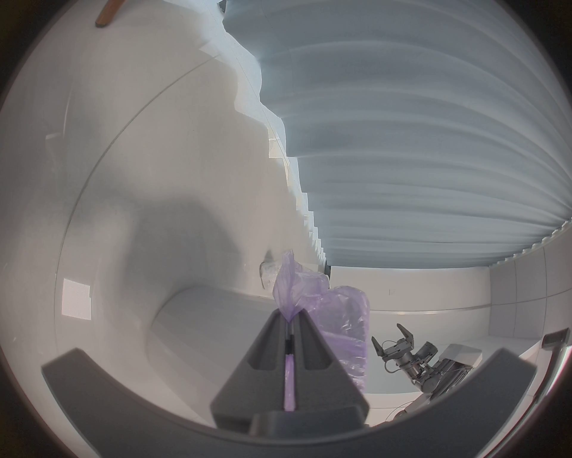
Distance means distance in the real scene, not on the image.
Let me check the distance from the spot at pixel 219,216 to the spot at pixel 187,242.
8.4 cm
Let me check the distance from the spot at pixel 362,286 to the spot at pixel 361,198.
163.4 cm
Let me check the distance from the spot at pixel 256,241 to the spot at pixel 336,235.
82.1 cm
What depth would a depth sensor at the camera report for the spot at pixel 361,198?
69.9 cm
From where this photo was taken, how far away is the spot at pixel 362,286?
188.6 cm
